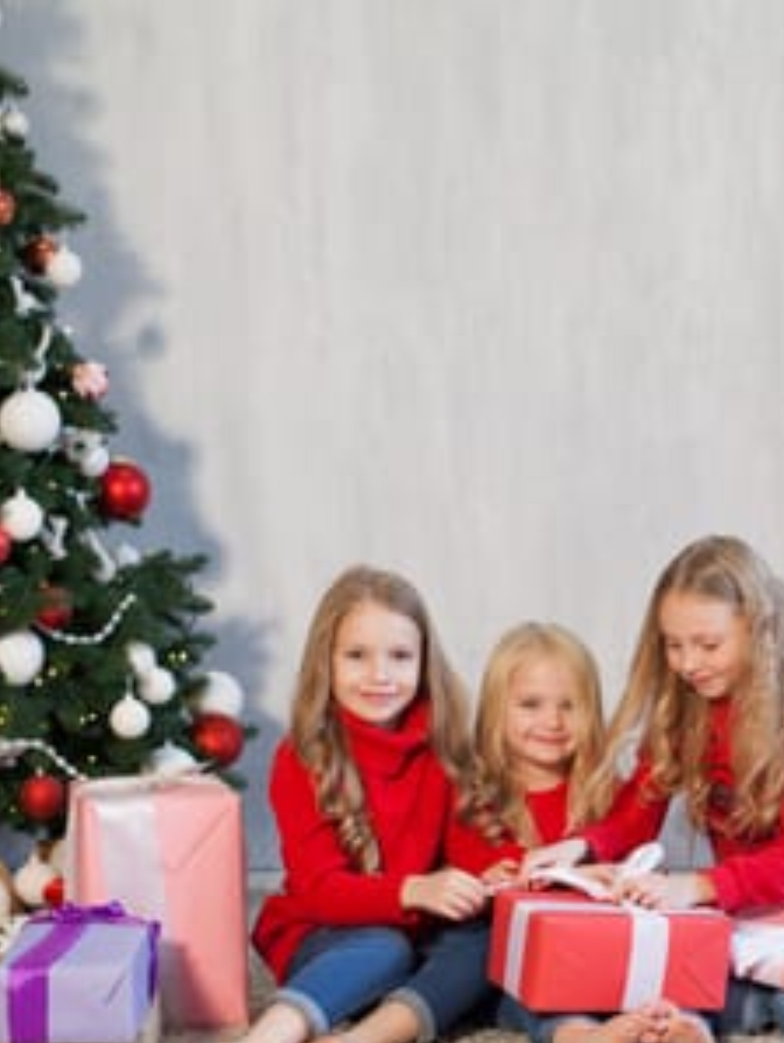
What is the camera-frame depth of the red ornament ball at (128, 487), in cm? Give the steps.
Edges: (125, 459), (125, 521)
True size parallel to the image plane ≈ 9.5 cm
Apparent size = 521 − 459 = 62 px
Focal length ≈ 2430 px
Depth = focal length × true size ÷ apparent size = 2430 × 9.5 ÷ 62 = 372.3 cm
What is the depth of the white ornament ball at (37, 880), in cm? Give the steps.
Edges: (37, 851), (37, 908)
True size parallel to the image plane ≈ 8.1 cm
Apparent size = 908 − 851 = 57 px
Depth = focal length × true size ÷ apparent size = 2430 × 8.1 ÷ 57 = 345.3 cm
